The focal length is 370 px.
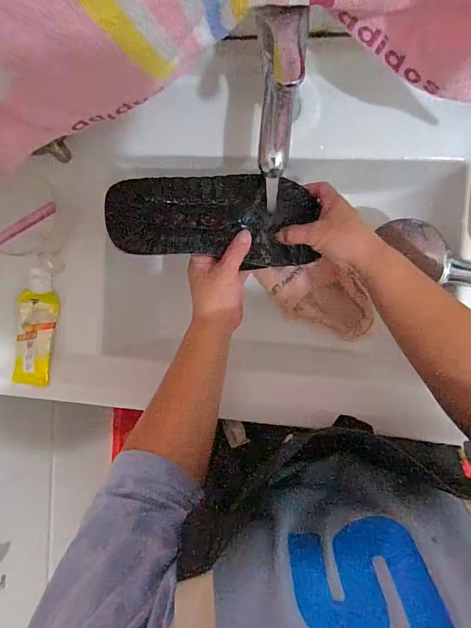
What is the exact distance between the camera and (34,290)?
0.51 meters

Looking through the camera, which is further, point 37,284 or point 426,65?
point 37,284

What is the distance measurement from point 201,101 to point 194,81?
0.079ft

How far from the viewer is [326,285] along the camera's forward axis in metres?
0.56

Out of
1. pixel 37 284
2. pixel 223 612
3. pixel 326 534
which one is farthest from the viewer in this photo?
pixel 37 284

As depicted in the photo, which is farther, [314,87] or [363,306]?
[363,306]

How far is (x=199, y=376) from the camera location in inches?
14.78

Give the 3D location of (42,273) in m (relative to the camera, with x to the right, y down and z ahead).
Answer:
(-0.262, -0.055, 0.507)

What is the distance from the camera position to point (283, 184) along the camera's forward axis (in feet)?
1.50

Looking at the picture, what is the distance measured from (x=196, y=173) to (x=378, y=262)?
0.29 m

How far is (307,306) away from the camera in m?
0.58

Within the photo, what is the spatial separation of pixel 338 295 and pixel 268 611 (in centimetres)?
42.6

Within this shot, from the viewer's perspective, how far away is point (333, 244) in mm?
405

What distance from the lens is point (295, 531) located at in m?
0.24

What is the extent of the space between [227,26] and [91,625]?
46.0 centimetres

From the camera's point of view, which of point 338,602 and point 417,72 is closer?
point 338,602

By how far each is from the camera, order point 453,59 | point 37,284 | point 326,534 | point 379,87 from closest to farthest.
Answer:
1. point 326,534
2. point 453,59
3. point 379,87
4. point 37,284

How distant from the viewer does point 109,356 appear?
534 millimetres

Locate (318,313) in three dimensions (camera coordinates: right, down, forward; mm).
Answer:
(126, -1, 574)

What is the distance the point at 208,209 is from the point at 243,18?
0.18m

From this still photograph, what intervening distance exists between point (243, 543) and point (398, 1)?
42.6 centimetres

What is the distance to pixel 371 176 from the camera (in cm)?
53.7

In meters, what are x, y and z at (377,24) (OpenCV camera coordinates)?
(0.124, -0.253, 0.328)
